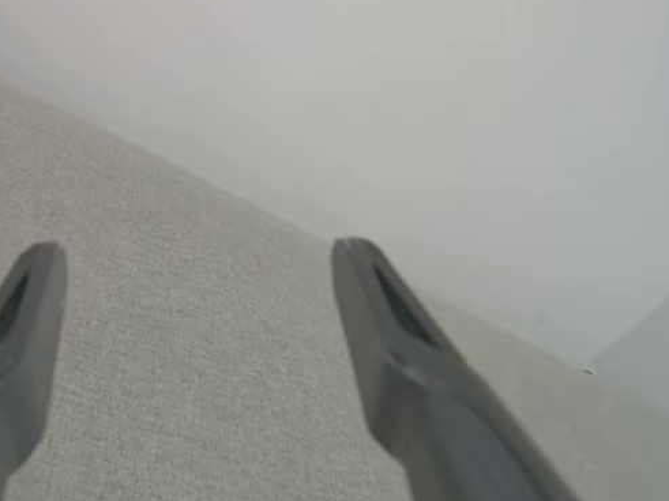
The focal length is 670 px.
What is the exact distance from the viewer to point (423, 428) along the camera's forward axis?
0.259 ft

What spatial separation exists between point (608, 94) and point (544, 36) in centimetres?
9.4

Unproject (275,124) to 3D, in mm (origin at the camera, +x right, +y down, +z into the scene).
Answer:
(-53, -116, 618)

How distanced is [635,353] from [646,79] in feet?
1.226

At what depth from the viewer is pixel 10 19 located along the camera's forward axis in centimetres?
50.9

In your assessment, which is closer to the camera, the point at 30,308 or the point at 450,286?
the point at 30,308

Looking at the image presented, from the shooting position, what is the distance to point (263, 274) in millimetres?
382

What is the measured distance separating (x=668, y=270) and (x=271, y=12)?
0.537 meters

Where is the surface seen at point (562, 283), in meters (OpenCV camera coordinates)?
(0.244, 0.033, 0.806)

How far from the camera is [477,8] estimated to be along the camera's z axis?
587 millimetres

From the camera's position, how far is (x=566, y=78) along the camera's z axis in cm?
64.7

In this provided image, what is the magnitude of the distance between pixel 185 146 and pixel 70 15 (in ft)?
0.522

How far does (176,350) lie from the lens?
0.290 m

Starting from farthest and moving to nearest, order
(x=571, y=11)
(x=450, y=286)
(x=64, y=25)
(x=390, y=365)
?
(x=450, y=286) > (x=571, y=11) > (x=64, y=25) > (x=390, y=365)

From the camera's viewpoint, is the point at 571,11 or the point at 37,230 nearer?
the point at 37,230

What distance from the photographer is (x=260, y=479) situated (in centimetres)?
26.9

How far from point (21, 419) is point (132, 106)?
0.542m

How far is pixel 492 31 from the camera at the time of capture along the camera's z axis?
604mm

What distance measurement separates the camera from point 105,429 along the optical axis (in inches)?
9.44

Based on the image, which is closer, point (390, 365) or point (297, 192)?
point (390, 365)

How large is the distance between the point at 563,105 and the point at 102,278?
507 mm

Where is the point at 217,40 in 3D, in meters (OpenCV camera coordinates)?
(-0.098, -0.181, 0.558)

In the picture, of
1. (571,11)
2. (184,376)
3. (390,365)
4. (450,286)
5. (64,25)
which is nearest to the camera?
(390,365)
